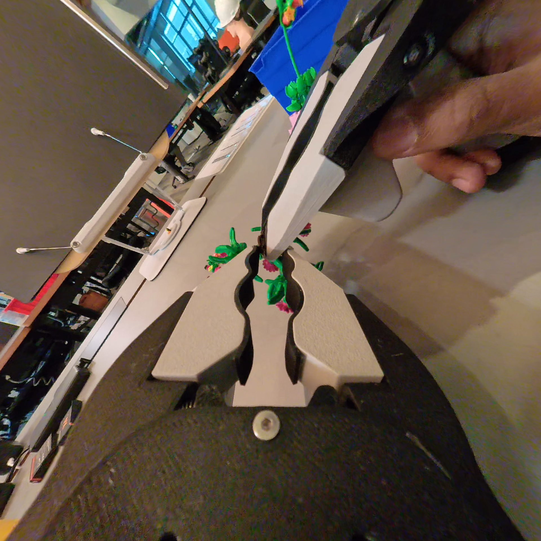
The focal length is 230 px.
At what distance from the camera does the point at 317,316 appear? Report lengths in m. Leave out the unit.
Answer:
0.084
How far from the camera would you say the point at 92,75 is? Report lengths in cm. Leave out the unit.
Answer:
38.2
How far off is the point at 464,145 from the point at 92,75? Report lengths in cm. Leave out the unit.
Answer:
54.6
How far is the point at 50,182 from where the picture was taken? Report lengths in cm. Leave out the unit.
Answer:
38.3
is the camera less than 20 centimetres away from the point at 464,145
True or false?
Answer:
true
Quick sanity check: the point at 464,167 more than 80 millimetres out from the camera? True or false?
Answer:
true
